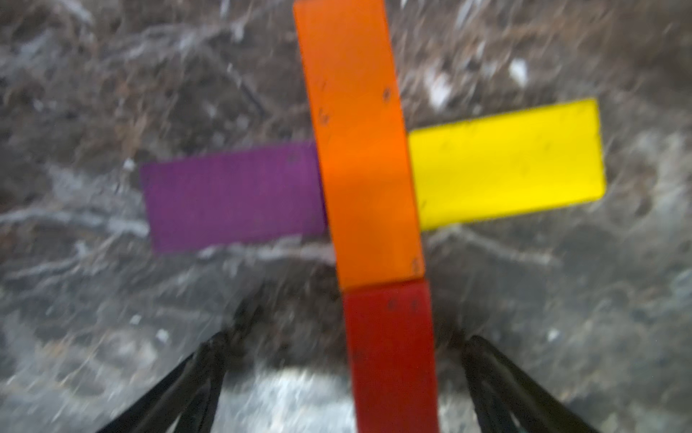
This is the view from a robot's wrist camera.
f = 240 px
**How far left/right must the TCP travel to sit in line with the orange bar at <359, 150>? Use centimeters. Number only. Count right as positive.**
0.6

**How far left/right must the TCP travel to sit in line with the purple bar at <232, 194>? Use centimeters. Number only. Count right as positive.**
-3.5

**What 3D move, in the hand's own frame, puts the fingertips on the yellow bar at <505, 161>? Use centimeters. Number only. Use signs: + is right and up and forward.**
5.3, 6.6, 1.4

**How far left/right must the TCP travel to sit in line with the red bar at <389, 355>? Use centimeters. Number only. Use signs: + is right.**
1.7

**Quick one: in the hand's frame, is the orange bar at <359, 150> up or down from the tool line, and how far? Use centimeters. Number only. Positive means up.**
6.9

